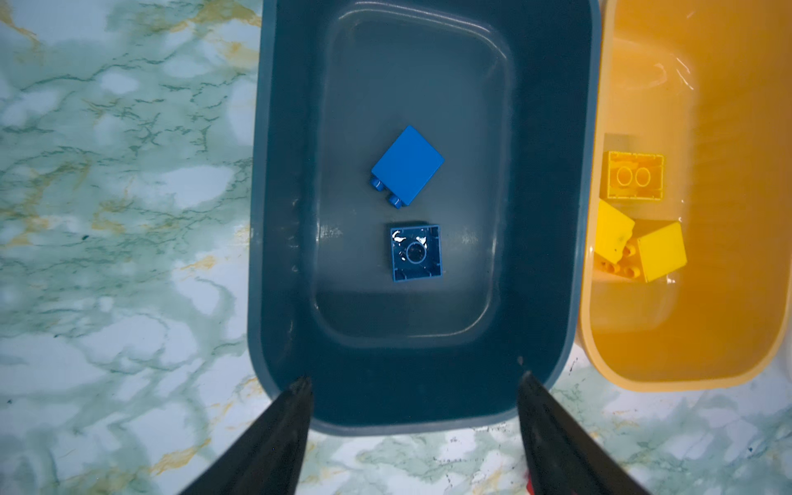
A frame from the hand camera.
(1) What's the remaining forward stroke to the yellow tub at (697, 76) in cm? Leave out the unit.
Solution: 19.4
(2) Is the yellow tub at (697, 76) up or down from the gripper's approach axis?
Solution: up
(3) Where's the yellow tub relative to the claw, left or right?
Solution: right
